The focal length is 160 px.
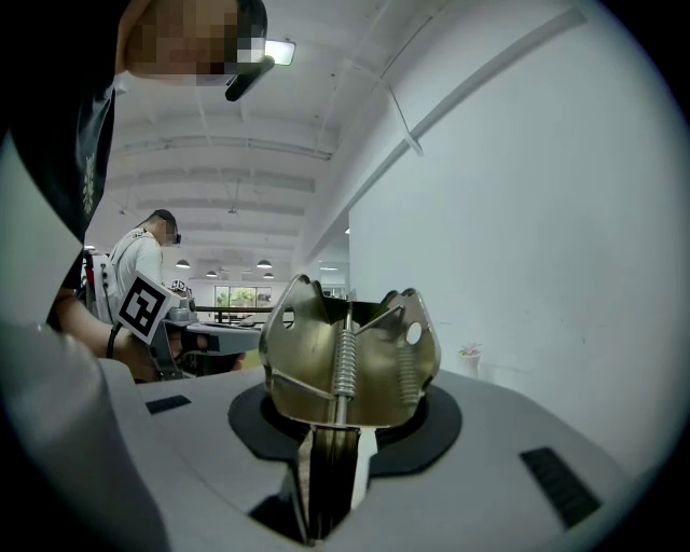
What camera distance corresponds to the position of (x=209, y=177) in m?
2.526

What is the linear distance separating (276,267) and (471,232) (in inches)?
218.84

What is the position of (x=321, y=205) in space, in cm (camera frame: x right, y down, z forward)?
(-45.5, -126.5, 280.8)

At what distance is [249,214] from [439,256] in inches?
201.90

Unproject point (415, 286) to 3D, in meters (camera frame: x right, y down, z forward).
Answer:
(0.386, 0.065, 0.869)

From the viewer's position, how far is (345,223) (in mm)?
2197

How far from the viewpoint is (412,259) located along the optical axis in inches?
35.47

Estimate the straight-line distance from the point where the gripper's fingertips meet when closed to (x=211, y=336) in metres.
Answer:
0.157

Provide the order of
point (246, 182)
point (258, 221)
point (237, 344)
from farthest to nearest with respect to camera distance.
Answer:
point (258, 221) → point (246, 182) → point (237, 344)

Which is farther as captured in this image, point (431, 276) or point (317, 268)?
point (317, 268)

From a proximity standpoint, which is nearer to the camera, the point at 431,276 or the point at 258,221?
the point at 431,276

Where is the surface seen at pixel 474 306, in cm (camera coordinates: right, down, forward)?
(52.0, 13.1, 55.3)

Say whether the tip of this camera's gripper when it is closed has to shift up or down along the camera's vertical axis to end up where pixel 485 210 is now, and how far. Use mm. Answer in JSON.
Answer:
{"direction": "up", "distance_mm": 311}

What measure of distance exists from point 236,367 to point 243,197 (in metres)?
4.689

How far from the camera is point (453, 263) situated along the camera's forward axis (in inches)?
25.93

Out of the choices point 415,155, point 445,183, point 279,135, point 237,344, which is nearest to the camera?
point 237,344

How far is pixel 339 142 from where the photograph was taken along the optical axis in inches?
81.26

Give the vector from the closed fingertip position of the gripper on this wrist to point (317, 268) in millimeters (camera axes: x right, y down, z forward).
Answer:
(-867, -222, 4683)

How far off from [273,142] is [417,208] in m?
2.488

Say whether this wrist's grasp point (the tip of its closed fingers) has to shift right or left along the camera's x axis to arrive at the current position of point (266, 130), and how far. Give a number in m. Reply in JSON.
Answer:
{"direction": "left", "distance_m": 1.131}

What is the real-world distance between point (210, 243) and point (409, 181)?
6202 millimetres

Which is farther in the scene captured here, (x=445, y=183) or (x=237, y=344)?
(x=445, y=183)

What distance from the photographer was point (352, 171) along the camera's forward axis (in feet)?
5.410

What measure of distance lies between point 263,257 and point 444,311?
5.586 m

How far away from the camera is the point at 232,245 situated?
4740mm

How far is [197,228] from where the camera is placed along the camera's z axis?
4.134m

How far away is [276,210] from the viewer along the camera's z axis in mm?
4184
